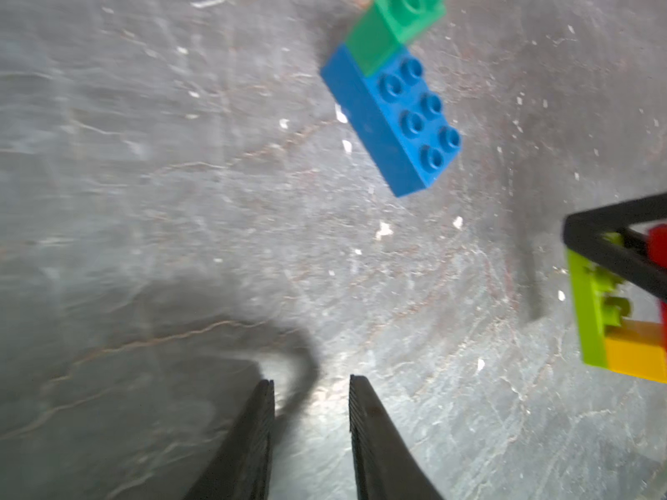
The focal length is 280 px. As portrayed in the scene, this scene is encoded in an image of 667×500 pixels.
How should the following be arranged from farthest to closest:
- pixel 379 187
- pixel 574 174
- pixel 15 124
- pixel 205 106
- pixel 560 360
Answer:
pixel 574 174 → pixel 560 360 → pixel 379 187 → pixel 205 106 → pixel 15 124

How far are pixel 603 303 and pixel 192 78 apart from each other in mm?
206

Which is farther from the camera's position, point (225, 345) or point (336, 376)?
point (336, 376)

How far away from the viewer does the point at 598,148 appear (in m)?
0.266

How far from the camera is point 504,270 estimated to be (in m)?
0.177

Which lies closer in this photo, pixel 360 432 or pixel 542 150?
pixel 360 432

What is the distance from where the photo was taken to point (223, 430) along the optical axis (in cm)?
9.0

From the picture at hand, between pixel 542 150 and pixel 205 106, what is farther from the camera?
pixel 542 150

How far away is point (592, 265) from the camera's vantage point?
148mm

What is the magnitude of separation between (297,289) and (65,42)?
0.333 ft

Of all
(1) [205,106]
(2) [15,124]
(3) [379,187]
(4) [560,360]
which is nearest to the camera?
(2) [15,124]

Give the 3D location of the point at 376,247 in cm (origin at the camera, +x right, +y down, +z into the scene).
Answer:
(1.9, -0.1, 12.8)

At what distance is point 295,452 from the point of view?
102mm

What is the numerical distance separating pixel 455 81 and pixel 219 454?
0.197 m

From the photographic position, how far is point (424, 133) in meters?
0.121

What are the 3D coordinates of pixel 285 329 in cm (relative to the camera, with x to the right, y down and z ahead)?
(-1.8, 2.7, 10.3)

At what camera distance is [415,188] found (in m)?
0.125

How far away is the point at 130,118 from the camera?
0.081 metres

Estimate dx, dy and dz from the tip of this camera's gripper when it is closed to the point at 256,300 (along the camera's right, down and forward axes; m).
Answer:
(-0.020, -0.030, 0.001)

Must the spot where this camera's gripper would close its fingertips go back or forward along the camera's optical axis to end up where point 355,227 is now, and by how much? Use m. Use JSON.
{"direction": "forward", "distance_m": 0.026}

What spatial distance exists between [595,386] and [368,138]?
0.243 metres

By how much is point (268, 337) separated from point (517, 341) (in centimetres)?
15.4

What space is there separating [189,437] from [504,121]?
0.231 meters

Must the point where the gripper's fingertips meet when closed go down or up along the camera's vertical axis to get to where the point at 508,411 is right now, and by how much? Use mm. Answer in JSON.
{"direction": "down", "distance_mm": 37}

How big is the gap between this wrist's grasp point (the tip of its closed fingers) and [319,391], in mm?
12

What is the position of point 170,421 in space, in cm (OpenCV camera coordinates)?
(-4.9, 4.8, 8.2)

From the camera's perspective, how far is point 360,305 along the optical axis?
0.121 meters
